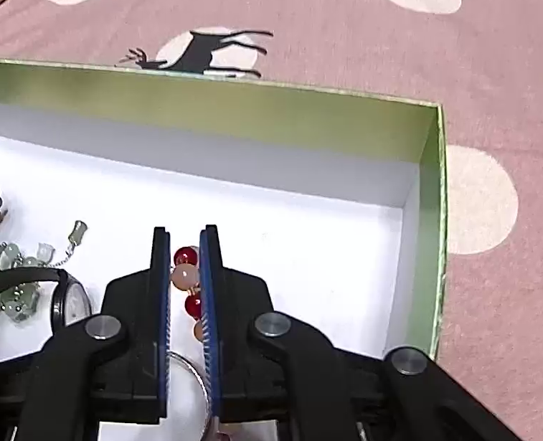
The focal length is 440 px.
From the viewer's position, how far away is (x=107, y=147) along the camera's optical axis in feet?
0.750

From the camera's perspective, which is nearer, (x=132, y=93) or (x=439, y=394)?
(x=439, y=394)

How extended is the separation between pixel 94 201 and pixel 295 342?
0.182 m

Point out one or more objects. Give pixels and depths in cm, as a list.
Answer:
- green box [438,207]: 13.8 cm
- small bell [72,236]: 21.2 cm
- black watch [29,293]: 18.9 cm

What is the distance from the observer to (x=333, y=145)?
0.188 metres

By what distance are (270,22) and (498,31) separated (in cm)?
18.3

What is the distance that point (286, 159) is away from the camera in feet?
0.665

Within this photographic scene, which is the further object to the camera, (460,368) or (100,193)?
(100,193)

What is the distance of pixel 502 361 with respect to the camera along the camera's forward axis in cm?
17.7

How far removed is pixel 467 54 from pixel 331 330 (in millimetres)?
216

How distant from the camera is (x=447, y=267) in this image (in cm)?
20.3

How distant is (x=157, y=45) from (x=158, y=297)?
10.36 inches

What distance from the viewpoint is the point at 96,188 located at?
23.1cm

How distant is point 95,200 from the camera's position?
8.94 inches

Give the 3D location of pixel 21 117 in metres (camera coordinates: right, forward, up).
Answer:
(-0.146, 0.225, 0.056)

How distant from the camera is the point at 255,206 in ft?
0.730

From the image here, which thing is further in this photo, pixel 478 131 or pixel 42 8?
pixel 42 8

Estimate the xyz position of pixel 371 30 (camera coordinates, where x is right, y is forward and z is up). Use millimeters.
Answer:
(78, 297, 134)
